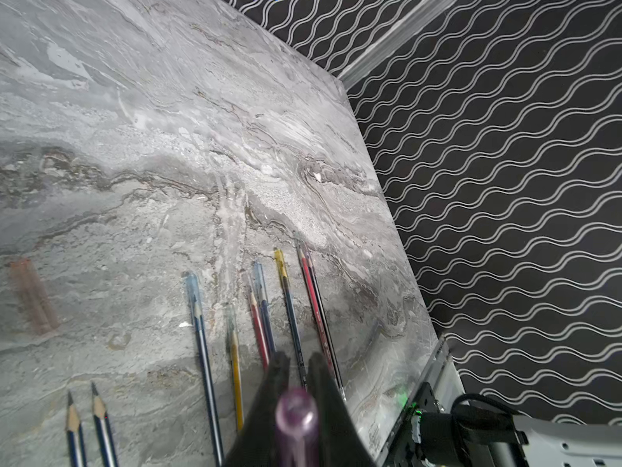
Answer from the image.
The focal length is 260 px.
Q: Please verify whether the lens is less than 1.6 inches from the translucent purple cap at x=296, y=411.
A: No.
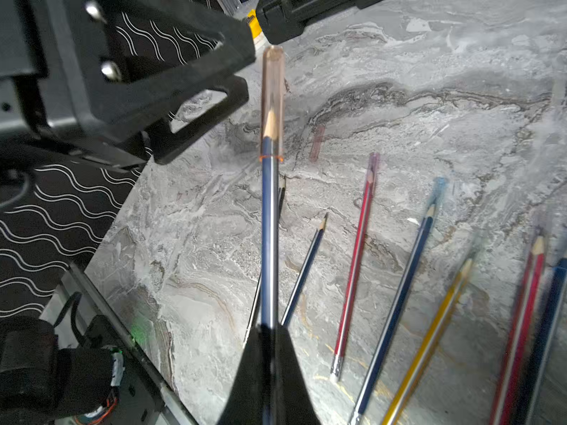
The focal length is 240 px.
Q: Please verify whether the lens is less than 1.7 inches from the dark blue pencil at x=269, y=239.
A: No.
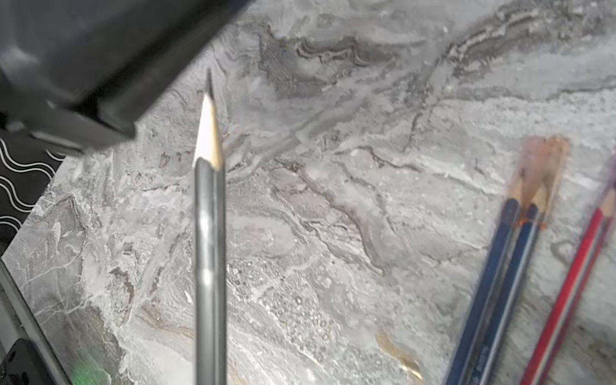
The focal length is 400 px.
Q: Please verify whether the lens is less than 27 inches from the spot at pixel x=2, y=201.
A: Yes.
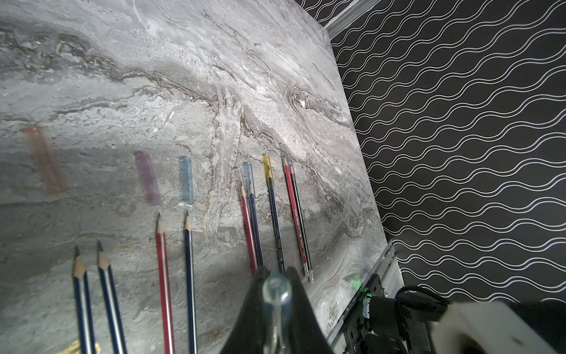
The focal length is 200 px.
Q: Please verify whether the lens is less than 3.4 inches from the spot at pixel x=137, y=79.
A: No.
